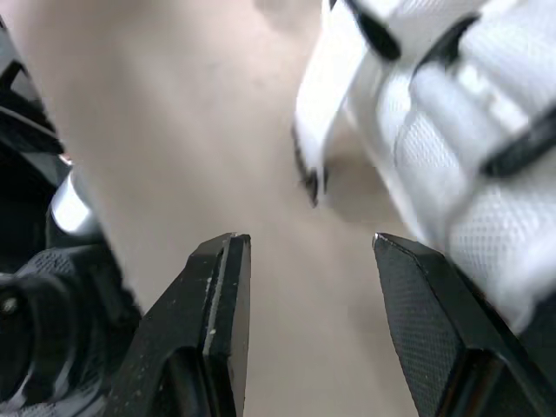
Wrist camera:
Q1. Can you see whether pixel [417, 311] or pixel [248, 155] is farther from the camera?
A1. Pixel [248, 155].

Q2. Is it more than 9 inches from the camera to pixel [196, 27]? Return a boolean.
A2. False

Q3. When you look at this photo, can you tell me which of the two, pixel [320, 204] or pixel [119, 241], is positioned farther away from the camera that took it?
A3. Pixel [119, 241].

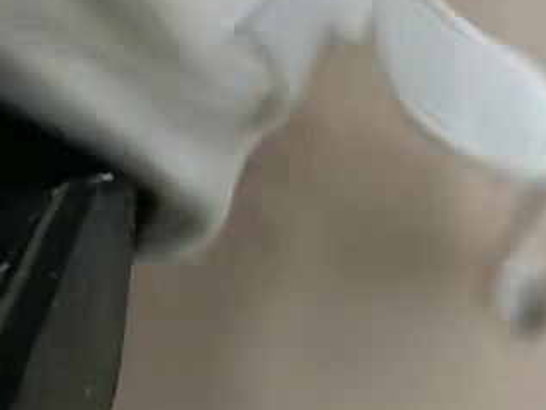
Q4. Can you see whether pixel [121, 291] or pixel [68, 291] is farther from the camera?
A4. Pixel [121, 291].

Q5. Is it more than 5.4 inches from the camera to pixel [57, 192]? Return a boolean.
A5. False

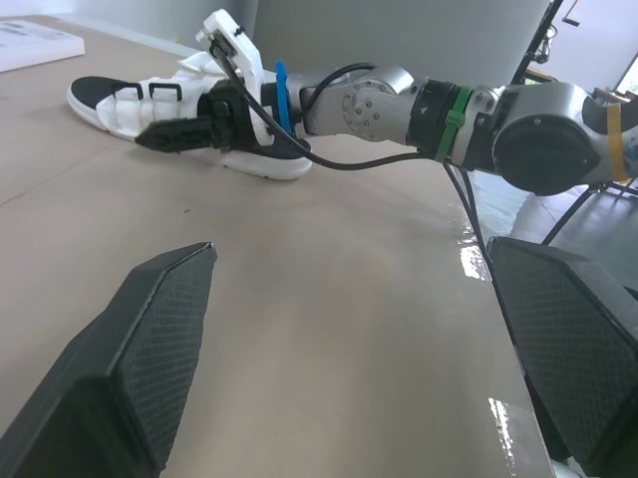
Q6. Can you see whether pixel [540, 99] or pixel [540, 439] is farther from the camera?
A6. Pixel [540, 99].

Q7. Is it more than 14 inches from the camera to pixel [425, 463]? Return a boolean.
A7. False

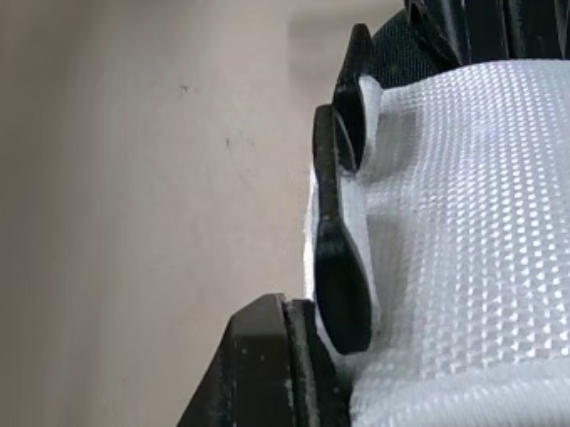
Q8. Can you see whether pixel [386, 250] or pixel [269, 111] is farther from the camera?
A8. Pixel [269, 111].

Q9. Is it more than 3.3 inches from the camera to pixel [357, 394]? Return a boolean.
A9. False

